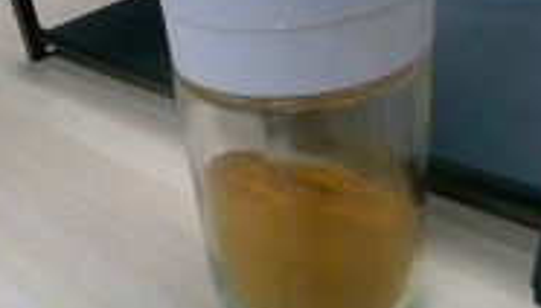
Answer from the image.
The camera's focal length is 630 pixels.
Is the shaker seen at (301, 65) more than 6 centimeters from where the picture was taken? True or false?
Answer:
true
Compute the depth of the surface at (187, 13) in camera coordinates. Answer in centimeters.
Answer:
12.4 centimeters
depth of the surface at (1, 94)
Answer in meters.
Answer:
0.330 meters
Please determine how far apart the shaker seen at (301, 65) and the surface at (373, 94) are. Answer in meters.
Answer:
0.018 meters
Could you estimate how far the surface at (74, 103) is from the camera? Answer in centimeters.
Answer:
31.4 centimeters
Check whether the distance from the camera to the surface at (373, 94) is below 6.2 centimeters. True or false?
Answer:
false
